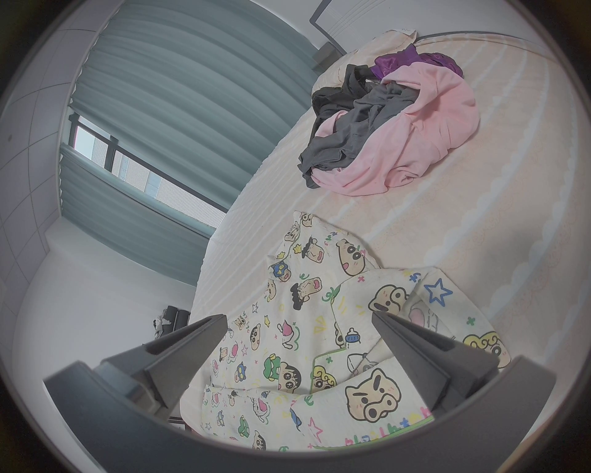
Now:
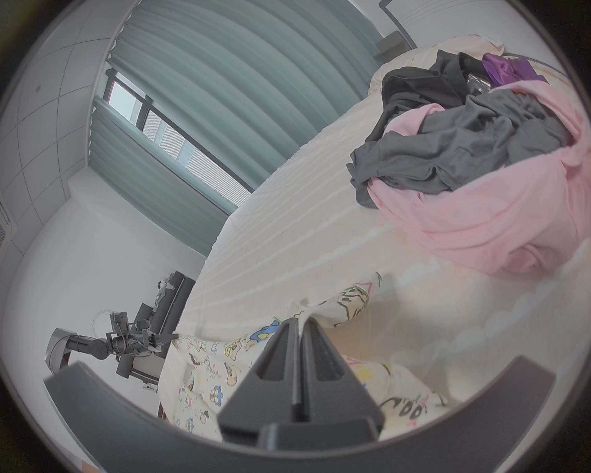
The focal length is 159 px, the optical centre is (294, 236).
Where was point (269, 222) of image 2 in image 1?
[250, 225]
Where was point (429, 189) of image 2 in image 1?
[344, 164]
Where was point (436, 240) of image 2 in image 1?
[348, 188]
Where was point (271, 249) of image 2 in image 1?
[257, 241]
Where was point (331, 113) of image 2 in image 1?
[282, 126]
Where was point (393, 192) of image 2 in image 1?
[325, 172]
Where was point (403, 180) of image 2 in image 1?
[328, 164]
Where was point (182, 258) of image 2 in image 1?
[171, 292]
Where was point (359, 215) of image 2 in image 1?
[309, 194]
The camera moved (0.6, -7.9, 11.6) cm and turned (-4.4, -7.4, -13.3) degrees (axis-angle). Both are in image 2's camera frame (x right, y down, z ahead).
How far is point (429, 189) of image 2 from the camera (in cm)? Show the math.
Match in image 1: (344, 164)
Lens distortion: too large to triangulate
Depth: about 15.0 cm
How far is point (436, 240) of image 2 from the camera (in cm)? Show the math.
Match in image 1: (348, 188)
Lens distortion: too large to triangulate
Depth: about 12.2 cm
